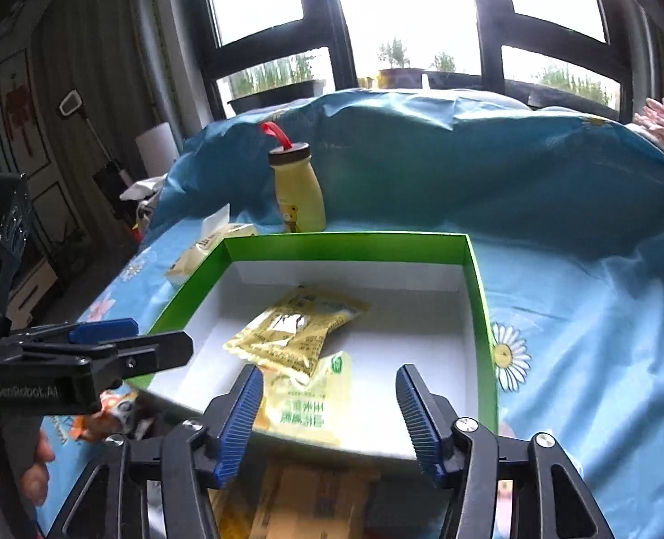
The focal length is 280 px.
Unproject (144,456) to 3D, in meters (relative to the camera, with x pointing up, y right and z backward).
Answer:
(-0.053, -0.056, -0.056)

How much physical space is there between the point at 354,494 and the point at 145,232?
750 millimetres

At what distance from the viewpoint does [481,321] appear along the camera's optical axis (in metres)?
0.17

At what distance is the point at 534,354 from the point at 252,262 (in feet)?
1.04

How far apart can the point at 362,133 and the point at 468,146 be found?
176 mm

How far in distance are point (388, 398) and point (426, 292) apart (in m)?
0.13

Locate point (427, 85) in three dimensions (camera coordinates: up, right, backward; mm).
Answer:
(777, 392, -958)

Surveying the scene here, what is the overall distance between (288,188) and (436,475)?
0.39 meters

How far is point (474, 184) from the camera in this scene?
1.238 ft

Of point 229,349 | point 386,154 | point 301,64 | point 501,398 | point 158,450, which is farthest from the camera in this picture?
point 301,64

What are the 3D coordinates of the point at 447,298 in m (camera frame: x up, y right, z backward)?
(-0.029, 0.120, -0.278)

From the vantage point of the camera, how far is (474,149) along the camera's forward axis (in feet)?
1.20

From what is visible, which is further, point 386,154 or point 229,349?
point 386,154

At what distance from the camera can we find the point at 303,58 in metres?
0.99

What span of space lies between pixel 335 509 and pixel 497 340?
0.20 meters

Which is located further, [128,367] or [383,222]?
[383,222]

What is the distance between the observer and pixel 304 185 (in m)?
0.39

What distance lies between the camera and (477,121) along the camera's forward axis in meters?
0.36

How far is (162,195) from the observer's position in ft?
2.02

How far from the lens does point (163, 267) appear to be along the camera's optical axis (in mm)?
436

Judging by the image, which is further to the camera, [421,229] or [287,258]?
[421,229]

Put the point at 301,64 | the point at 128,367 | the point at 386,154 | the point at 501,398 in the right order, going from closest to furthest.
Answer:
the point at 128,367 → the point at 501,398 → the point at 386,154 → the point at 301,64

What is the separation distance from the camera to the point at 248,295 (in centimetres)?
33.7
